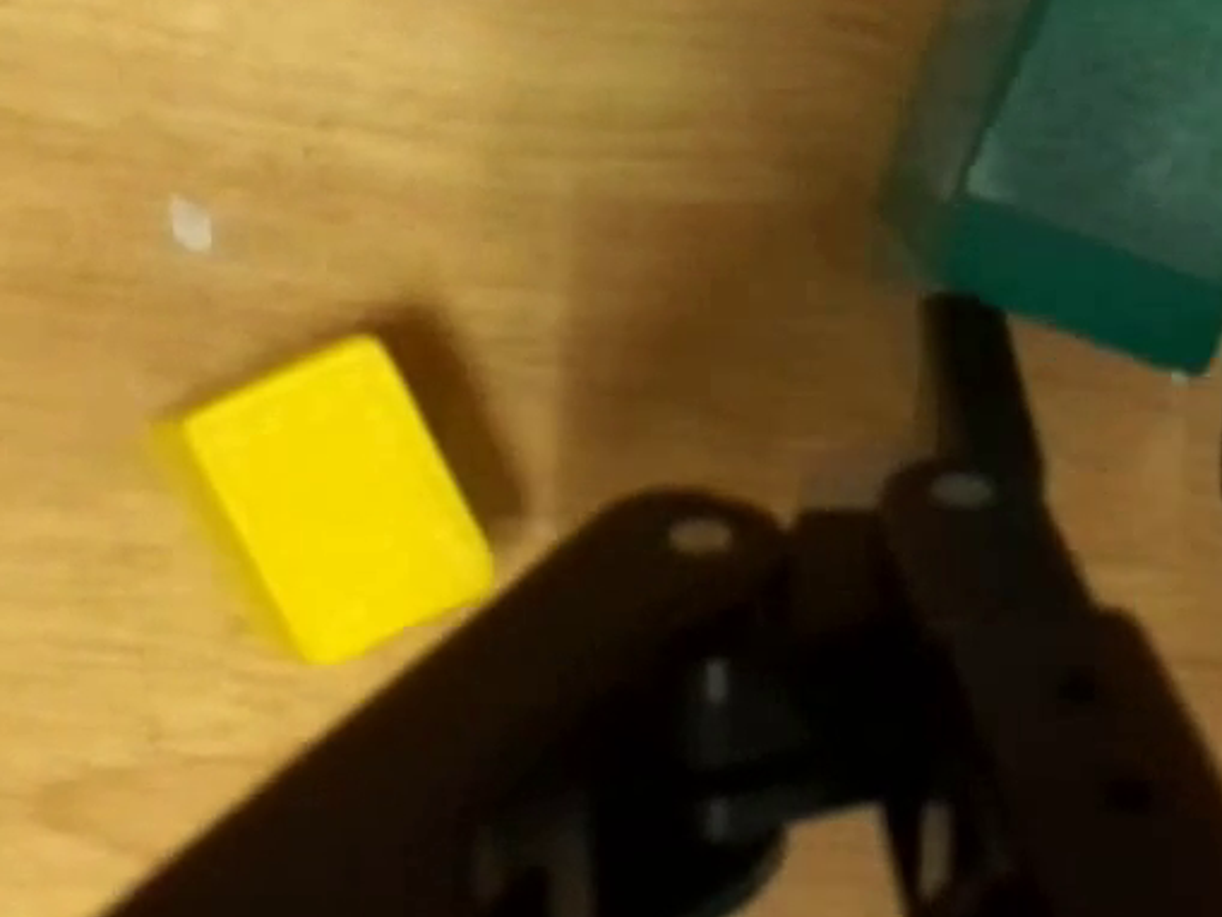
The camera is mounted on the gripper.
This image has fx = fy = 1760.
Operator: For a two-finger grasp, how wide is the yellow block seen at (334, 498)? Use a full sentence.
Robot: The true width of the yellow block seen at (334, 498) is 2.2 centimetres.
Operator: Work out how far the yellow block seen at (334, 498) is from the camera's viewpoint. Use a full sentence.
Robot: In this image, the depth of the yellow block seen at (334, 498) is roughly 16.8 centimetres.
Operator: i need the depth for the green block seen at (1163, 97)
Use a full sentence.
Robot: The green block seen at (1163, 97) is at a depth of 14.9 centimetres.
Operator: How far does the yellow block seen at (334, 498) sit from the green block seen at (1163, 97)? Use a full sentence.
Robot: The estimated distance from the yellow block seen at (334, 498) to the green block seen at (1163, 97) is 8.6 centimetres.
